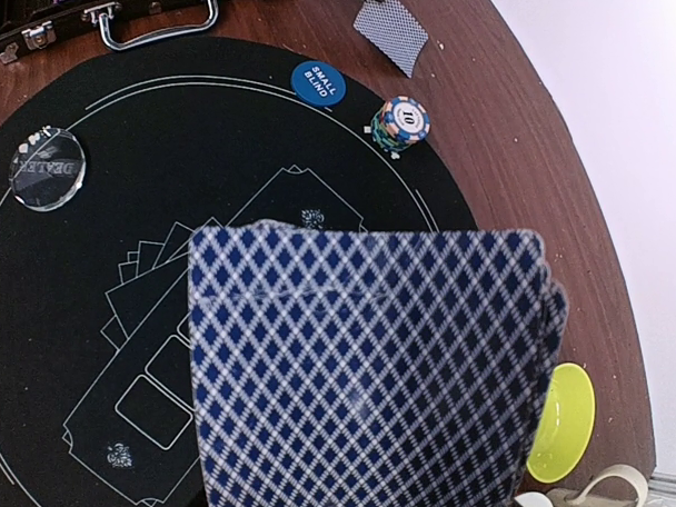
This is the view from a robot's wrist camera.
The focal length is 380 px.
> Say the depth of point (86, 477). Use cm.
19
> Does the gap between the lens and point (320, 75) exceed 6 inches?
Yep
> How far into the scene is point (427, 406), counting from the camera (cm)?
6
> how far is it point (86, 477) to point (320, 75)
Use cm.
36
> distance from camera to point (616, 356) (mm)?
402
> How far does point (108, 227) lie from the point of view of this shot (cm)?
23
